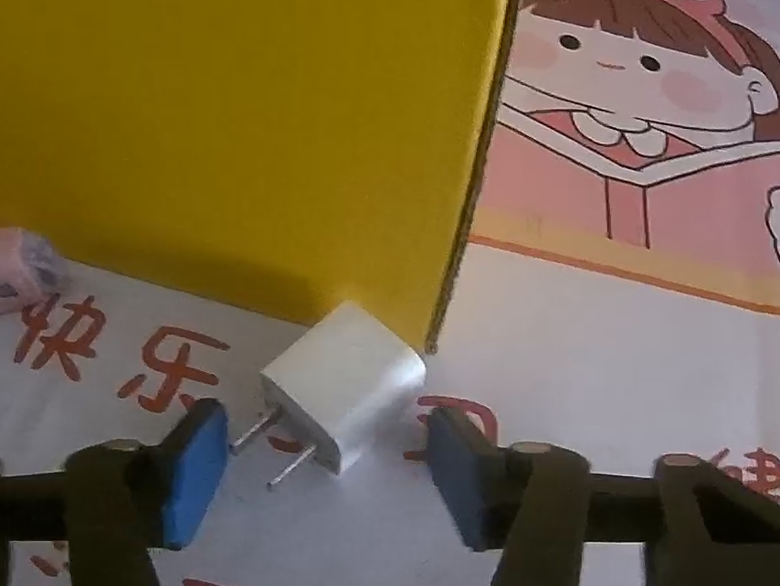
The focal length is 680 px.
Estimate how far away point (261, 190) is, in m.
0.142
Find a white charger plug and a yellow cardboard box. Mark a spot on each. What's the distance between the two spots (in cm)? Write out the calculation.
White charger plug: pixel (348, 379), depth ~ 14.8 cm
Yellow cardboard box: pixel (237, 102), depth ~ 12.3 cm
Offset in the image plane ~ 5.9 cm
Depth offset = 14.8 - 12.3 = 2.5 cm
Total distance = sqrt(offset in the image plane**2 + depth offset**2) = sqrt(5.9**2 + 2.5**2) = 6.4 cm
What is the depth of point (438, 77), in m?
0.106
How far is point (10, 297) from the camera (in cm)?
17.9
